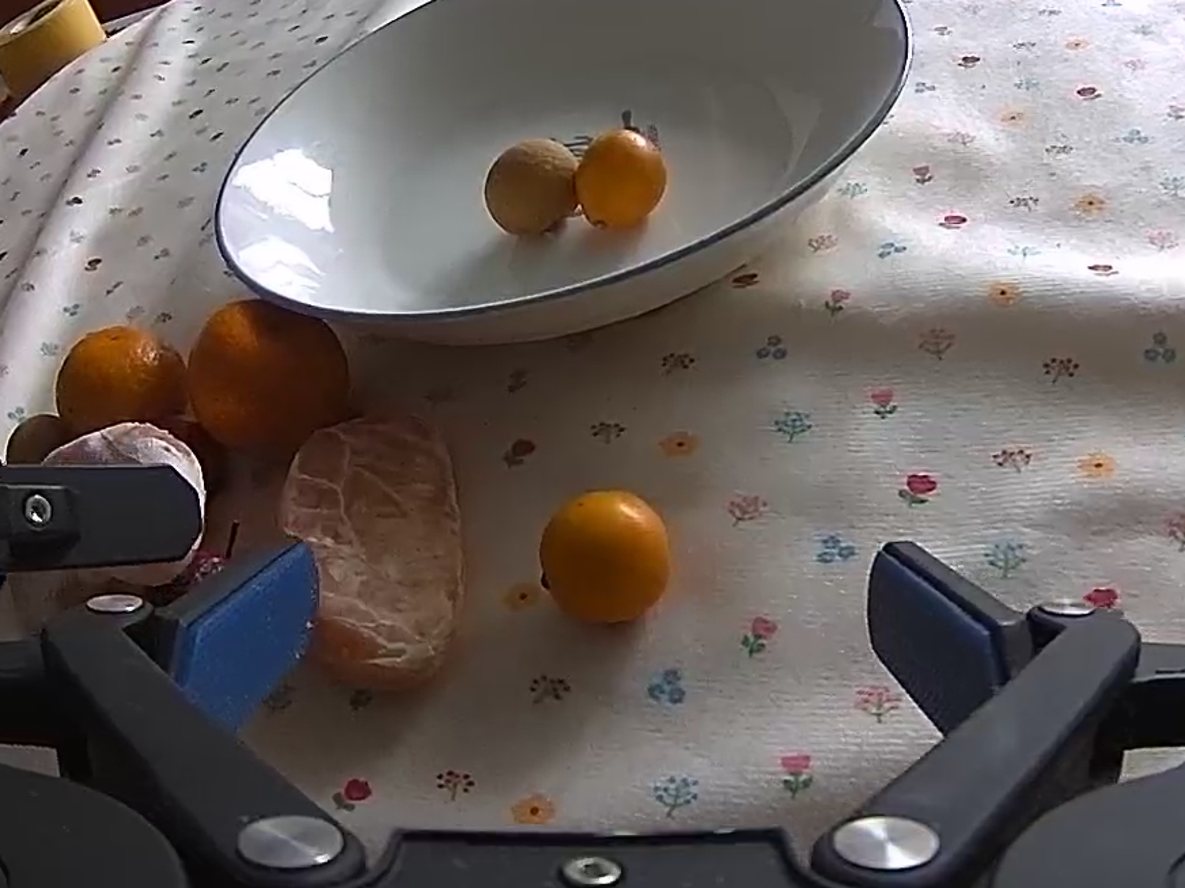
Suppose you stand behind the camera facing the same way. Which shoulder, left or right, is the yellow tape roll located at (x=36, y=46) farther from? Right.
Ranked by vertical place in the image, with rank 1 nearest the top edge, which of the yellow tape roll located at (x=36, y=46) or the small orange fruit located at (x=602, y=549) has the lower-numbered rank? The yellow tape roll.
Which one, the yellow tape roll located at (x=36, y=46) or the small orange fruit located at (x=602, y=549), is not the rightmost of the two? The yellow tape roll.
